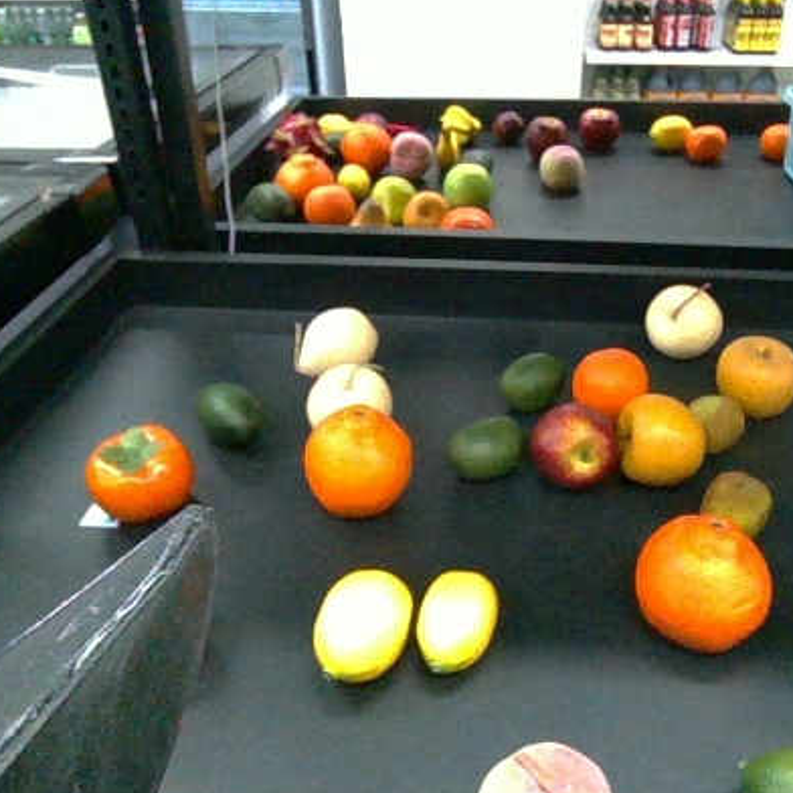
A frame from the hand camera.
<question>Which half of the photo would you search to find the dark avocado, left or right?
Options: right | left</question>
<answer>left</answer>
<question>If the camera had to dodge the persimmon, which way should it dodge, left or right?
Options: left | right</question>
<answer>right</answer>
